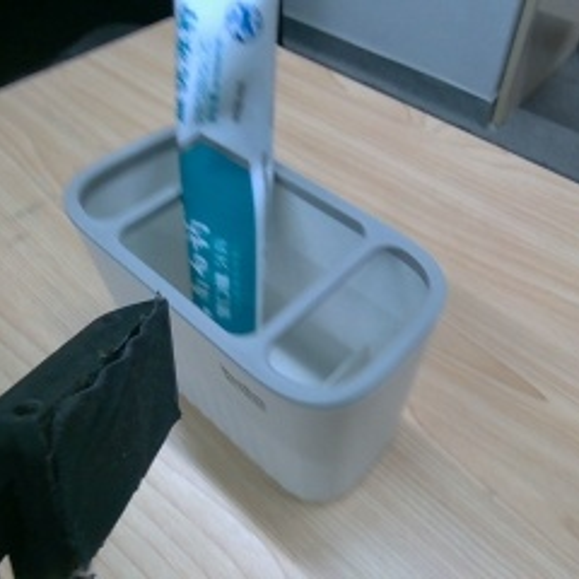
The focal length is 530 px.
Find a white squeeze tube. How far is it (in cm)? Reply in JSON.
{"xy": [225, 49], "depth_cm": 17.7}
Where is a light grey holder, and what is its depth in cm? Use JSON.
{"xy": [297, 384], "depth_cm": 15.8}
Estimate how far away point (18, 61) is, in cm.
133.7
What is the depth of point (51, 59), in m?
1.404
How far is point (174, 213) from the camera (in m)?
0.212
